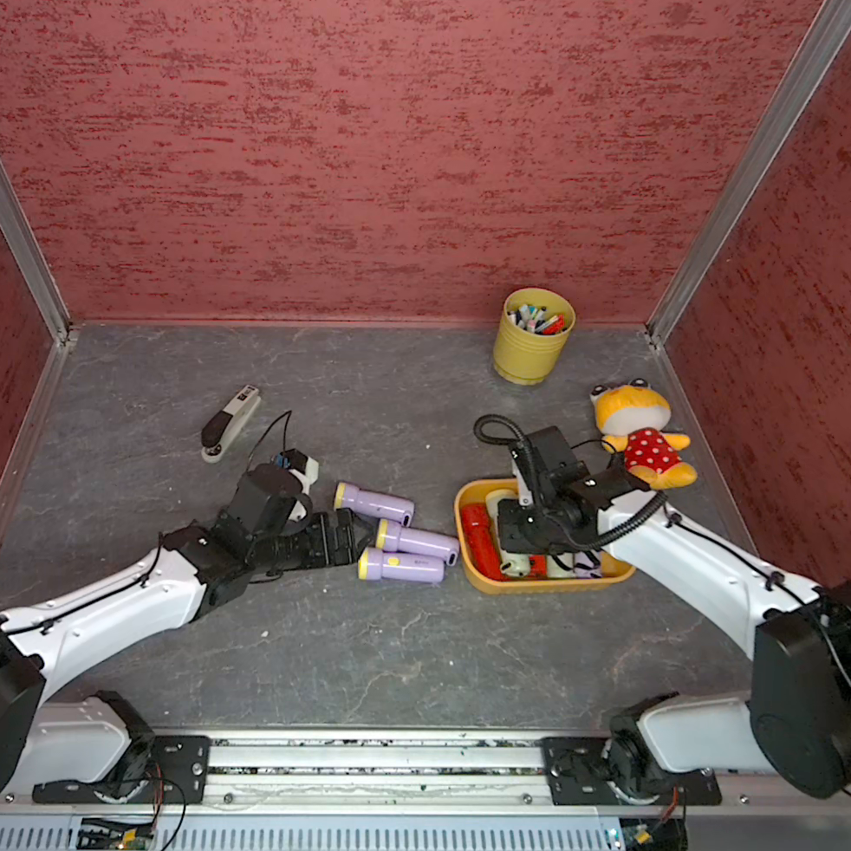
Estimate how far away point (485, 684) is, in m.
0.825
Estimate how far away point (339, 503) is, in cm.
94.9
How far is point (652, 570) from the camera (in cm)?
56.6
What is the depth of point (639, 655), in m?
0.851
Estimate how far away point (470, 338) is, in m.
1.226
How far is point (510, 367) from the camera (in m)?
1.101
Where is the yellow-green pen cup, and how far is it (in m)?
(534, 328), 1.056 m
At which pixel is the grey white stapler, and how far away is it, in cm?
(243, 406), 105.9 cm
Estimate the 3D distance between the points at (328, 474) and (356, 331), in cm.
33.4
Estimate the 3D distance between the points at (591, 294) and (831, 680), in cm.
87.9
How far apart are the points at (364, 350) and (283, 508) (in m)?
0.576
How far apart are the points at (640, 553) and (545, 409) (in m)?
0.560
